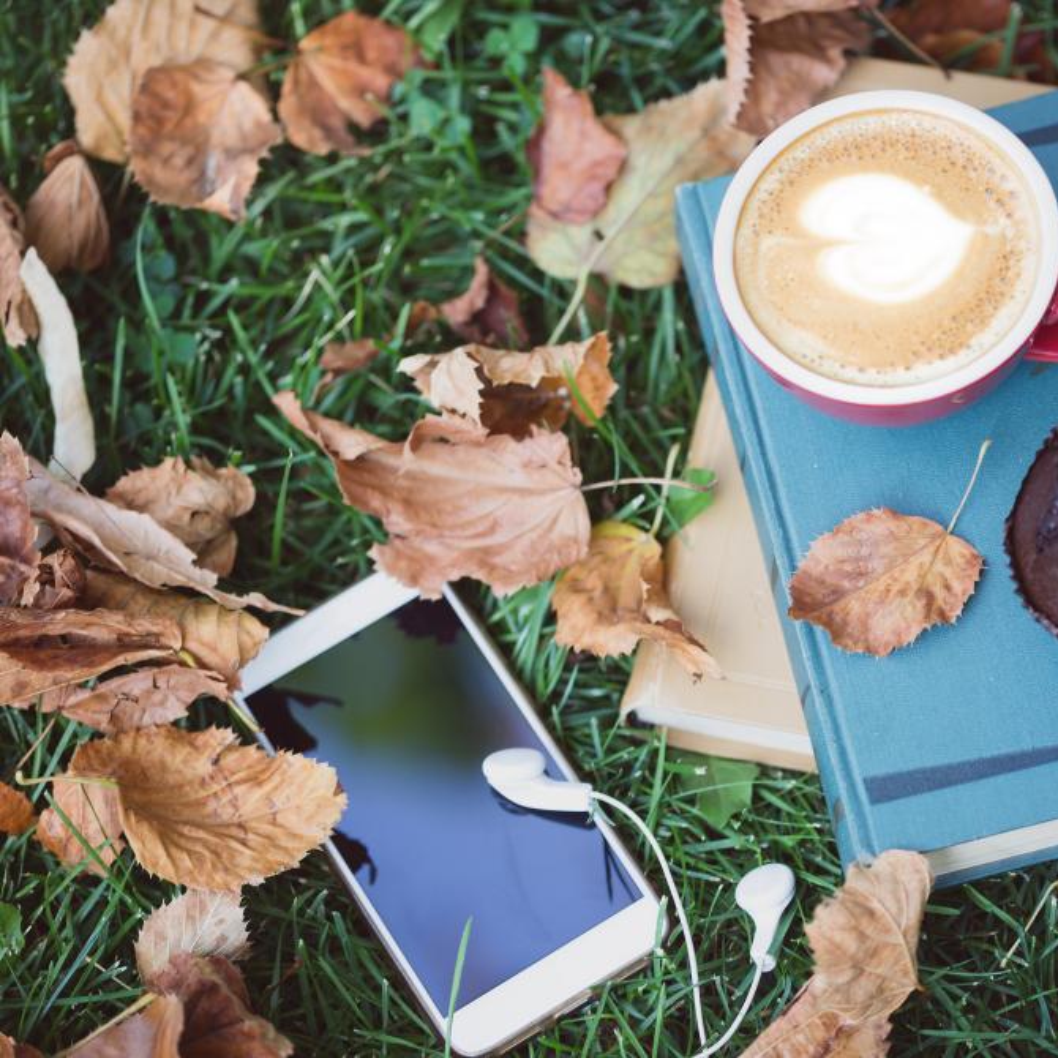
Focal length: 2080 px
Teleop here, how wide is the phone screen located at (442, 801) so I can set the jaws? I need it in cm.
6.8
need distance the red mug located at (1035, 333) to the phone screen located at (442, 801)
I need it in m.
0.225
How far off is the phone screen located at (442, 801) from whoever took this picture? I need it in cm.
62.1
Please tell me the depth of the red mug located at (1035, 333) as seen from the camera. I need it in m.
0.550
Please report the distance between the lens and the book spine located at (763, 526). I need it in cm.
61.1
